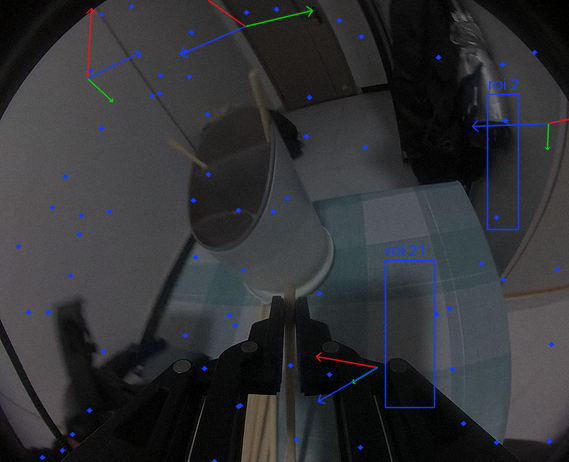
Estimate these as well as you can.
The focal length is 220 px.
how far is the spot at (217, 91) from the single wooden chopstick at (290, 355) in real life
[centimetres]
183.7

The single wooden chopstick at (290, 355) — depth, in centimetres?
11.4

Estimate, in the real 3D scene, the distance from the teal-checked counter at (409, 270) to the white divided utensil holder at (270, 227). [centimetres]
14.2

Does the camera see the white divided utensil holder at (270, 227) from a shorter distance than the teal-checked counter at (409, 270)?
Yes.

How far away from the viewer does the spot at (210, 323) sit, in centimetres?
25.6

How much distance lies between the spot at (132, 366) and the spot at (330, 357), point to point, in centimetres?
22.3

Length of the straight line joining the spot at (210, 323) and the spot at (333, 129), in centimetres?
155.3

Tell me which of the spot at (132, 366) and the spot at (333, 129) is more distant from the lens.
spot at (333, 129)

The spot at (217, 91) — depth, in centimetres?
132.1

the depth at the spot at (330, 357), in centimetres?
7.2

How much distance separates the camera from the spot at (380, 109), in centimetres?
137.3

